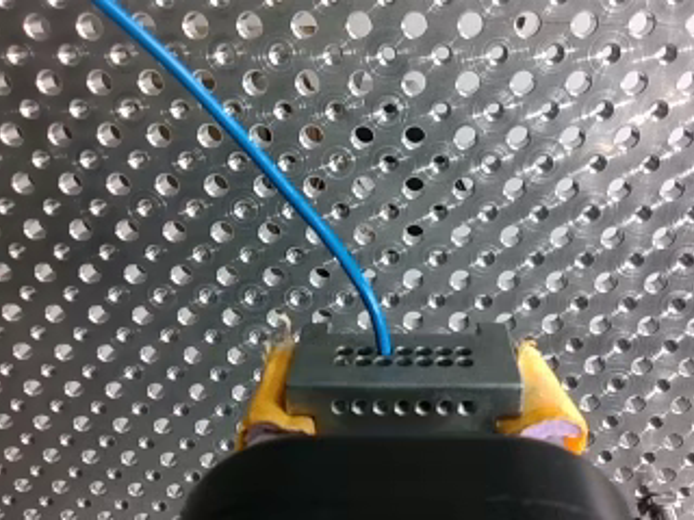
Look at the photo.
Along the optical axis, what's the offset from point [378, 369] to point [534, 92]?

about 13 cm

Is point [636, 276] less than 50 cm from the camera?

yes

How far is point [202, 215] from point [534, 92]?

about 14 cm

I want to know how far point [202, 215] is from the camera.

about 28 cm

